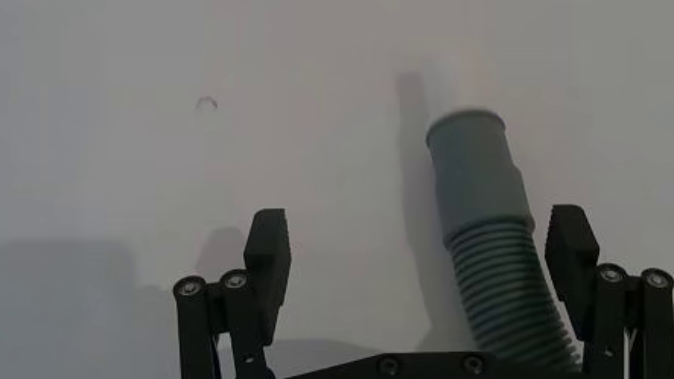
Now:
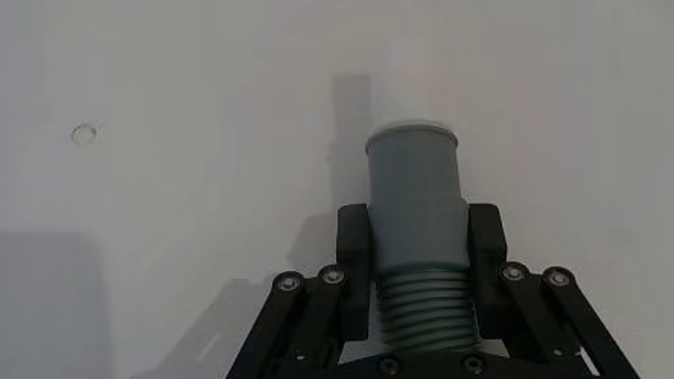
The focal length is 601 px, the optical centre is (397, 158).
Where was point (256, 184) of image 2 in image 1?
[346, 161]
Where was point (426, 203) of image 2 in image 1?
[500, 179]
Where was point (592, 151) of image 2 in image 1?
[650, 153]
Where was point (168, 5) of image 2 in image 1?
[276, 4]
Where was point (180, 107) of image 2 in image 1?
[284, 90]
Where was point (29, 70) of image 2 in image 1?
[159, 52]
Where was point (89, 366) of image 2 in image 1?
hidden
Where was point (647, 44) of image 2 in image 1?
out of view
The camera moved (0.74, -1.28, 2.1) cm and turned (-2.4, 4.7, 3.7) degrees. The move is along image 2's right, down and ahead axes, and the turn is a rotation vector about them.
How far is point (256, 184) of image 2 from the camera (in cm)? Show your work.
In image 1: (346, 161)
Lens distortion: small
Corrected for the turn = (346, 161) rotated by (2.4, -4.7, -3.7) degrees = (295, 141)
Shift in y = 141 - 184 = -43 px
Pixels from centre = 141 - 158 = -17 px
Depth = (focal length * move down - pixels from centre * move ahead) / shift = (601 * (-1.28) - (-17) * 2.1) / (-43) = (-769.28 - (-35.7)) / (-43) = -733.58 / (-43) = 17.1 cm
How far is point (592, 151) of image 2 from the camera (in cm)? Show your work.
In image 1: (650, 153)
Lens distortion: small
Corrected for the turn = (650, 153) rotated by (2.4, -4.7, -3.7) degrees = (593, 114)
Shift in y = 114 - 151 = -37 px
Pixels from centre = 114 - 158 = -44 px
Depth = (focal length * move down - pixels from centre * move ahead) / shift = (601 * (-1.28) - (-44) * 2.1) / (-37) = (-769.28 - (-92.4)) / (-37) = -676.88 / (-37) = 18.3 cm
